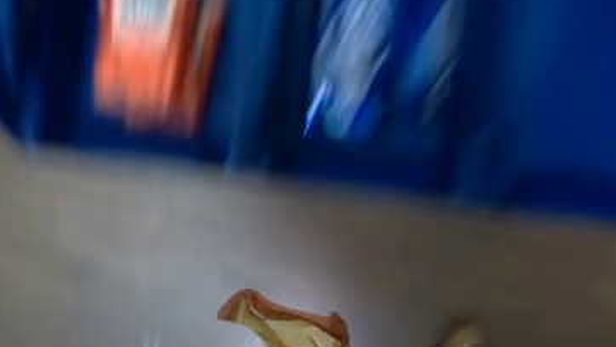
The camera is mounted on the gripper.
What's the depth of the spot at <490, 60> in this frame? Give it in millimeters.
290 mm.
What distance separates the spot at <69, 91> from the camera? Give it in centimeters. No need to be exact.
About 25 cm.
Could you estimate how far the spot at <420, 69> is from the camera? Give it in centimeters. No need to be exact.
About 29 cm.
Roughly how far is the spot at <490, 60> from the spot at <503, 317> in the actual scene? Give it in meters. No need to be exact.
Straight line: 0.13 m.
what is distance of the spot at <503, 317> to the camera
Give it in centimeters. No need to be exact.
The spot at <503, 317> sits about 29 cm away.
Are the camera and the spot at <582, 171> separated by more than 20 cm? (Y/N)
Y
